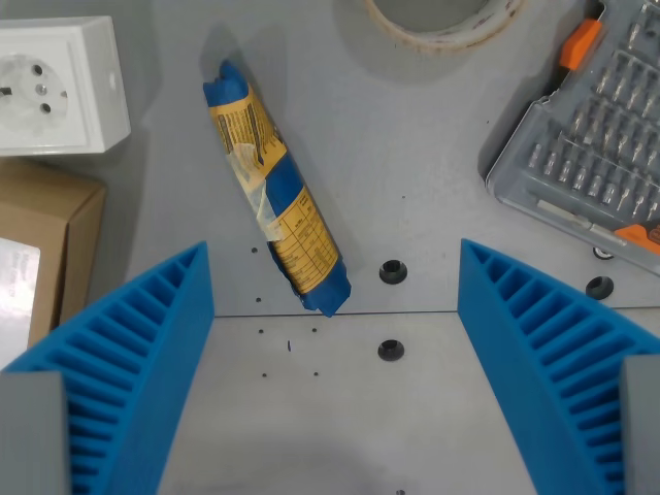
### The point at 325,375 or the blue bag at 273,188, which one's closer? Use a full sentence.
Weighing the blue bag at 273,188 against the point at 325,375 for camera distance, the nearer is the blue bag at 273,188.

### The point at 271,371 or the point at 227,157, which one's closer? Use a full sentence.
Weighing the point at 227,157 against the point at 271,371 for camera distance, the nearer is the point at 227,157.

### The point at 158,162 or the point at 15,120, which one's closer? Use a full sentence.
Weighing the point at 15,120 against the point at 158,162 for camera distance, the nearer is the point at 15,120.

